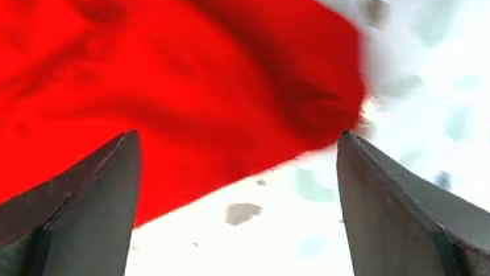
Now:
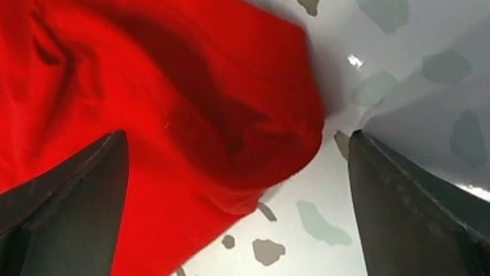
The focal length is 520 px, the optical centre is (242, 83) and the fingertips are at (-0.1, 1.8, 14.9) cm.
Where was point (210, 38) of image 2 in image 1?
[283, 28]
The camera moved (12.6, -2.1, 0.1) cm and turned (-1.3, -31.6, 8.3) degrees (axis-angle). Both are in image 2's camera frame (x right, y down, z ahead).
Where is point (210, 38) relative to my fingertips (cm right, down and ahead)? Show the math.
In image 1: (283, 28)
Lens distortion: small
Corrected for the turn = (283, 28) rotated by (1.3, 31.6, -8.3) degrees = (608, -29)
Parallax in x = 608 − 210 = 398 px
Pixels from centre = 608 − 242 = 366 px
Depth = (focal length × move right − pixels from centre × move ahead) / parallax = (520 × 12.6 − 366 × 0.1) / 398 = (6552 − 36.6) / 398 = 6515.4 / 398 = 16.4 cm
Right of the camera = (x − centre x) × depth / focal length = (210 − 242) × 16.4 / 520 = -1.0 cm
Down from the camera = (y − centre y) × depth / focal length = (38 − 83) × 16.4 / 520 = -1.4 cm
From the fingertips = (right, down, depth) − fingertips = (-1.0, -1.4, 16.4) − (-0.1, 1.8, 14.9) = (-0.9, -3.2, 1.5) cm
Would the fingertips close on that exact spot? no
